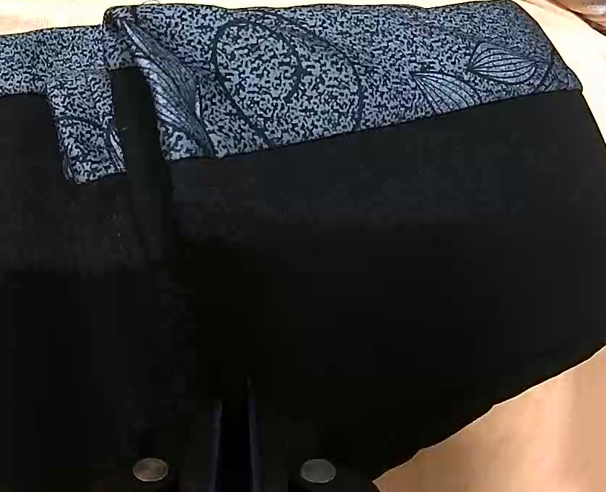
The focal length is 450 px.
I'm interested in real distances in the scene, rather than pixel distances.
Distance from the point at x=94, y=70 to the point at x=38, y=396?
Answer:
Around 112 mm.
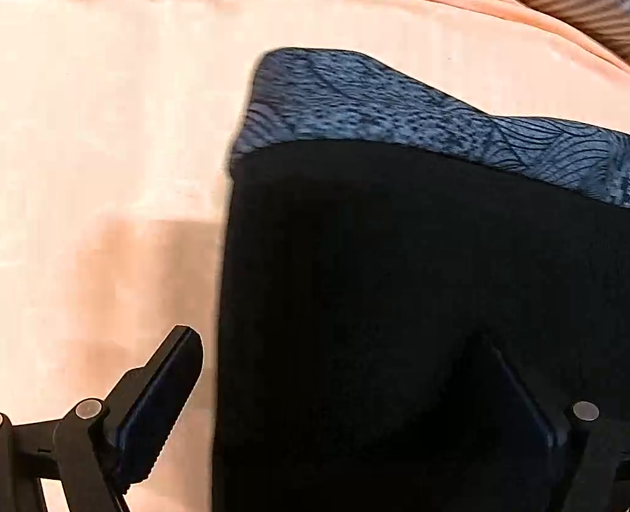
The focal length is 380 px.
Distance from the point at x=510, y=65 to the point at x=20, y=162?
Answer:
Around 279 mm.
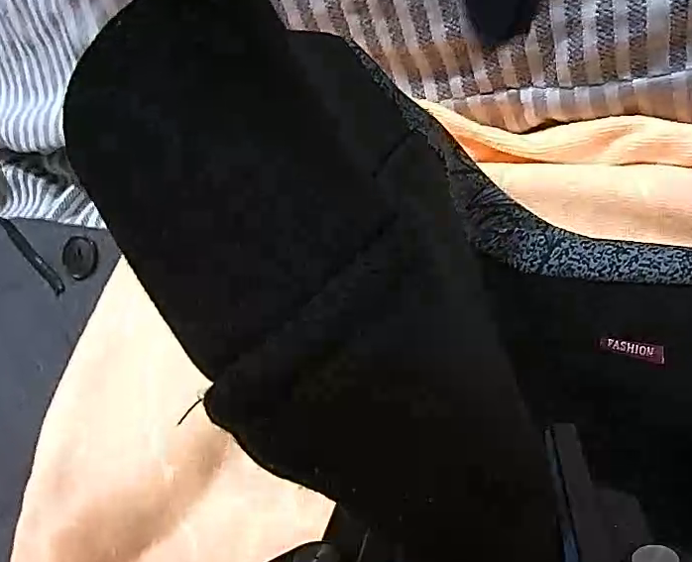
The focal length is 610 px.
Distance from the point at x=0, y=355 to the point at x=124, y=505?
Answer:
Around 153 mm.
